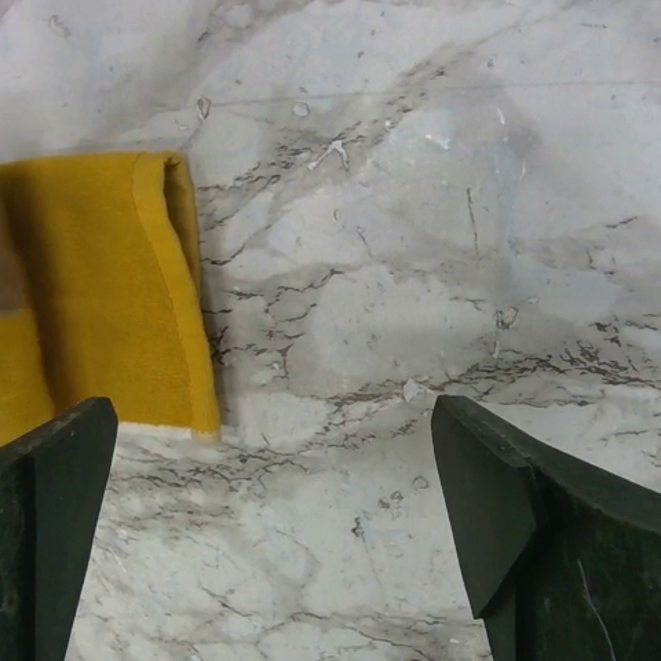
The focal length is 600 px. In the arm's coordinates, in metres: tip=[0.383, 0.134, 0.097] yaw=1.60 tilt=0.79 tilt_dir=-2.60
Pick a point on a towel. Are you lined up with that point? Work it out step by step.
Towel: pixel (92, 333)
Where the gripper would land if lowered vertically: (379, 341)
Gap right in the image ≈ -0.130 m
Gap up in the image ≈ -0.006 m
Image right, in the arm's axes = (cos(yaw), sin(yaw)) = (cos(1.60), sin(1.60)) = (-0.029, 1.000)
Image up, in the arm's axes = (-sin(yaw), cos(yaw)) = (-1.000, -0.029)
Move = gap right × image right + gap up × image up = -0.130 × (-0.029, 1.000) + (-0.006) × (-1.000, -0.029) = (0.010, -0.130) m
New position = tip + move = (0.383, 0.134) + (0.010, -0.130) = (0.393, 0.004) m
Length of the move = √(0.010² + (-0.130)²) = 0.130 m
Lined up (within 0.02 m)? 0.130 ≥ 0.02, so no
